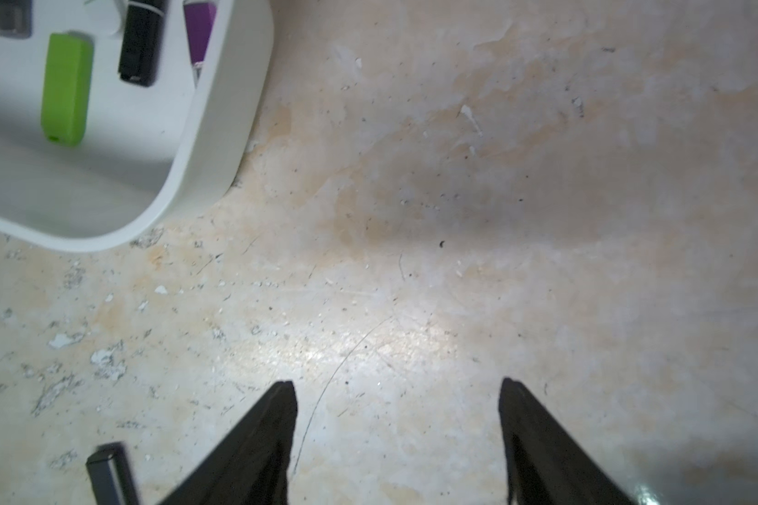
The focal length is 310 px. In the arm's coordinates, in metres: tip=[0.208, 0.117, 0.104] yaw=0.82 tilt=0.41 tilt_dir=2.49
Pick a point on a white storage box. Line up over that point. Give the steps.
White storage box: at (153, 164)
Spot straight below the gripper: (391, 304)
Offset right in the picture ≈ -0.146 m
Offset up in the picture ≈ 0.079 m
Picture right, in the arm's axes = (cos(yaw), sin(yaw)) = (cos(0.82), sin(0.82)) = (0.682, 0.731)
Picture up, in the arm's axes = (-sin(yaw), cos(yaw)) = (-0.731, 0.682)
Move = offset right * picture right + offset up * picture up = -0.146 * (0.682, 0.731) + 0.079 * (-0.731, 0.682) = (-0.157, -0.053) m
Goal = tip + move = (0.208, 0.117) + (-0.157, -0.053) = (0.051, 0.064) m
Length of the move = sqrt((-0.157)^2 + (-0.053)^2) = 0.166 m
Lined up to begin with (within 0.02 m)? 0.166 >= 0.02, so no
